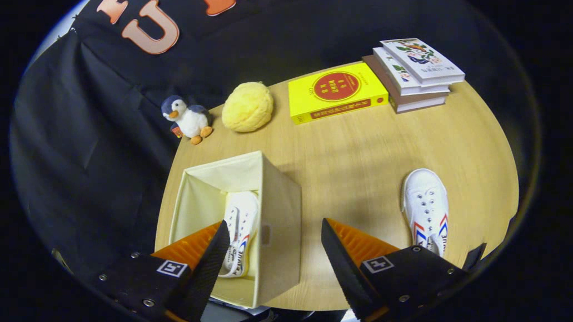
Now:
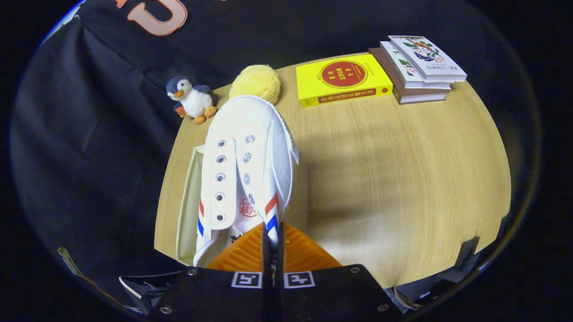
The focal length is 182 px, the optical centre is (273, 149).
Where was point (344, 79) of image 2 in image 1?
[337, 92]
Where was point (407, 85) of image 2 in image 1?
[402, 92]
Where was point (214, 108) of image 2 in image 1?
[210, 128]
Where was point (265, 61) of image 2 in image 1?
[258, 78]
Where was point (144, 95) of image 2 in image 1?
[143, 114]
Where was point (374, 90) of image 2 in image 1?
[369, 101]
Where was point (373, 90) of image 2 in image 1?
[367, 101]
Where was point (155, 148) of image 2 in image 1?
[156, 167]
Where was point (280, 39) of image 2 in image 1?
[272, 54]
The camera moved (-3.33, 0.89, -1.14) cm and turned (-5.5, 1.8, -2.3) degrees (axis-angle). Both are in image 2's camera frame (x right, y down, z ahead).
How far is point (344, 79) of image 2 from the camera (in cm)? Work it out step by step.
Same point in image 1: (337, 92)
Lens distortion: too large to triangulate
Depth ≈ 45.6 cm
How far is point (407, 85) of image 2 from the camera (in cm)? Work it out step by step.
Same point in image 1: (402, 92)
Lens distortion: too large to triangulate
Depth ≈ 35.1 cm
